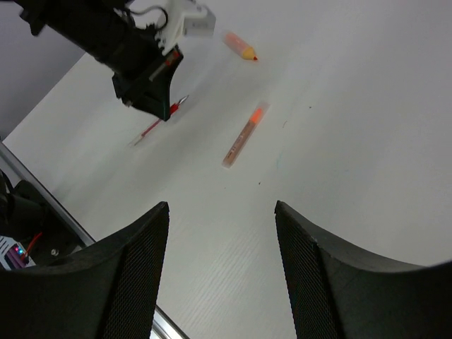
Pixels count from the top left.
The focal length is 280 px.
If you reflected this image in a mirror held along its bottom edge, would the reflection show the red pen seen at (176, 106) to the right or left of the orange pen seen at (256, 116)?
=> Left
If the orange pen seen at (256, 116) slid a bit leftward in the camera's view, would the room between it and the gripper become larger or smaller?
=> Smaller
